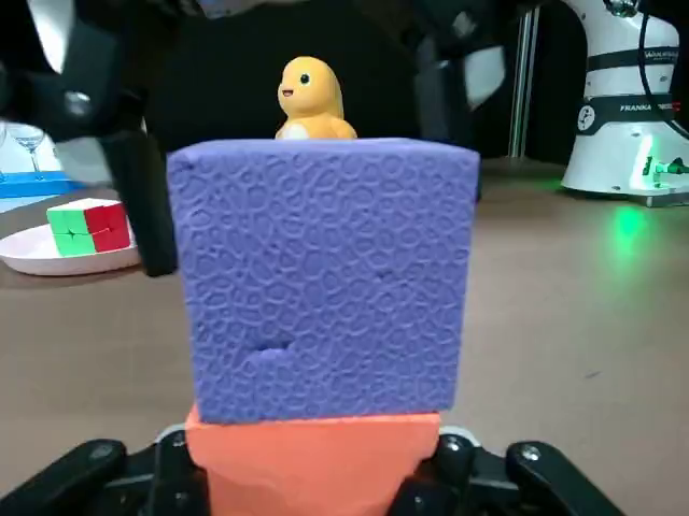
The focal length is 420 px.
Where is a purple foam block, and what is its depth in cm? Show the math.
Location: (324, 247)
Edge pixels: (183, 282), (465, 280)
Apparent span = sqrt((465 - 183)^2 + (282 - 280)^2) = 282 px
Actual span ≈ 5.9 cm
Depth = focal length * actual span / apparent span = 420 * 5.9 / 282 = 8.8 cm
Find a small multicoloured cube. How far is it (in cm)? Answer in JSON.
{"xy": [89, 226], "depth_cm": 39.9}
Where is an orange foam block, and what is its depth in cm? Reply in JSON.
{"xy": [342, 467], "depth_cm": 10.2}
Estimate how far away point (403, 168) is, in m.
0.08
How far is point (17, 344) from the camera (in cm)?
26.2
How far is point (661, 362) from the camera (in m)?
0.23
